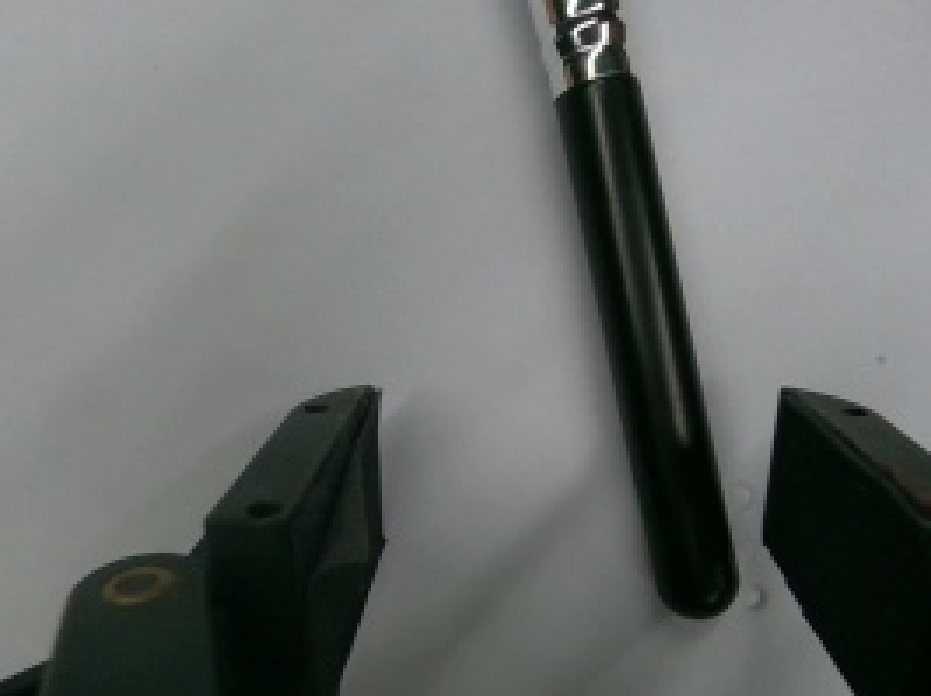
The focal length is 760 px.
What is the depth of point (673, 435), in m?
0.10
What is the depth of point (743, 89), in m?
0.11
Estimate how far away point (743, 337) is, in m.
0.11
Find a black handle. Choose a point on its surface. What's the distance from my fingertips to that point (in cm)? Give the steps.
Where the fingertips would meet: at (569, 457), depth ≈ 11.4 cm
Black handle: at (600, 110), depth ≈ 10.0 cm
Forward = object depth - fingertip depth = 10.0 - 11.4 = -1.4 cm
Right of the fingertips ≈ 0.3 cm
Down from the fingertips ≈ -4.7 cm
Total distance = √(forward² + right² + down²) = √((-1.4)² + 0.3² + (-4.7)²) = 4.9 cm
